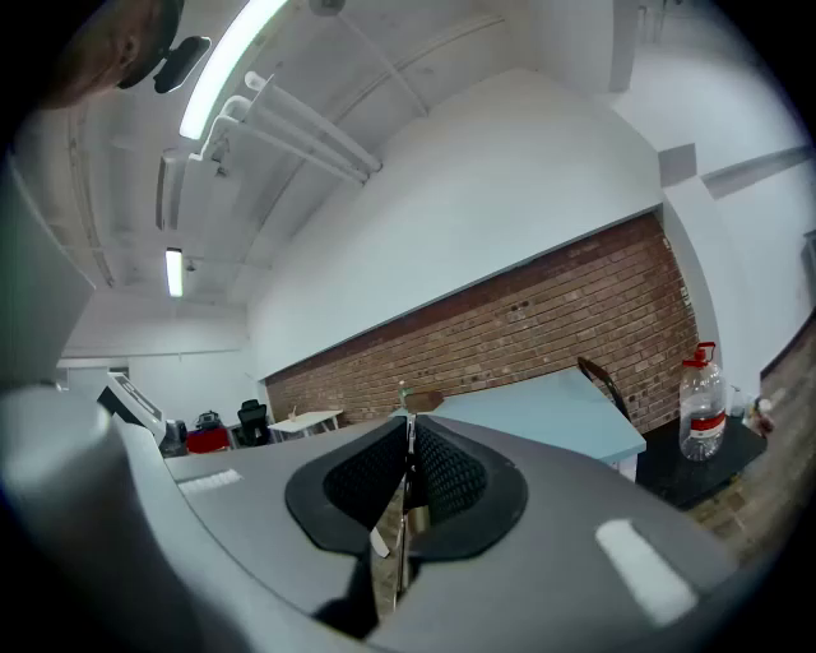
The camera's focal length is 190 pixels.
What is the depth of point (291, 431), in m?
1.409
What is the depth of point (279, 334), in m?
2.477
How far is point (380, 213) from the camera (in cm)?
144.3
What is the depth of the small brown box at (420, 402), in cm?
120.2
